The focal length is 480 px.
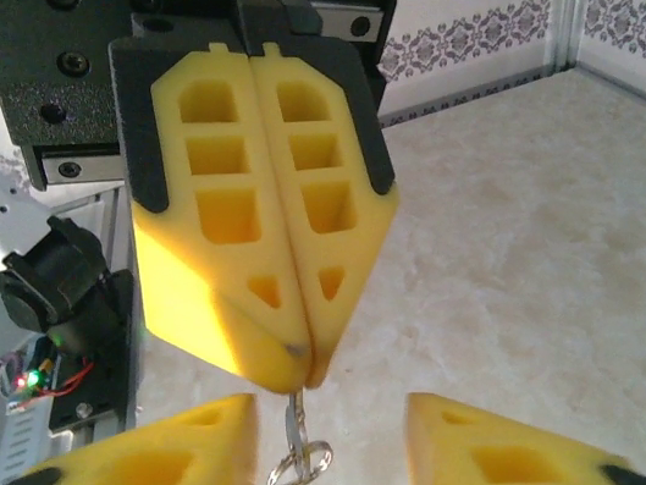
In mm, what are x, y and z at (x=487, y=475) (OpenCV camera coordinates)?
(24, 34, 70)

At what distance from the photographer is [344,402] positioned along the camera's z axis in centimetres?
41.2

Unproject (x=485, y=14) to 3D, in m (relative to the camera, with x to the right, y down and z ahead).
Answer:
(0.257, -0.361, 0.745)

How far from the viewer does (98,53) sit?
0.11 metres

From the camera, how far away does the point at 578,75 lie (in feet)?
2.44

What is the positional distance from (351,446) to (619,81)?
0.68m

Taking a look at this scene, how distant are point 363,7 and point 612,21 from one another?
75.6 centimetres

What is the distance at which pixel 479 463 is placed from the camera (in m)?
0.07

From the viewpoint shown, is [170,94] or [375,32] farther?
[375,32]

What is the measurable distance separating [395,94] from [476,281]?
42.1cm

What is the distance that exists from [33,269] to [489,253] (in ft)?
1.41

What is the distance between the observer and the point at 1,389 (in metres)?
0.49

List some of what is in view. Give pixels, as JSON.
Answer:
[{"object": "key", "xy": [298, 411]}]

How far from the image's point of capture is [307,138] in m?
0.10

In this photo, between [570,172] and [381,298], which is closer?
[381,298]

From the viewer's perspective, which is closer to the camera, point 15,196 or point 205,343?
point 205,343

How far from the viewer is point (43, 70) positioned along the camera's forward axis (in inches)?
4.28

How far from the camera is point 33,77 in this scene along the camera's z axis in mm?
109
